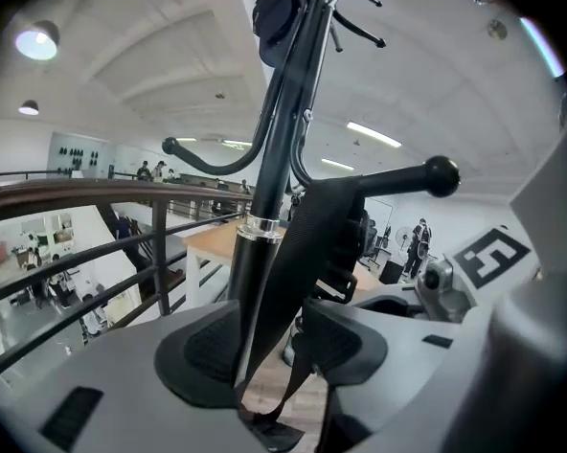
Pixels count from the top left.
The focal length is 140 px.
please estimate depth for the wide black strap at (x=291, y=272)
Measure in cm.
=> ~10.3 cm.
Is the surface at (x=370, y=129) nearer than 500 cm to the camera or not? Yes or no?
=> Yes.
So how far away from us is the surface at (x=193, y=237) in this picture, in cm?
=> ~59.0 cm.
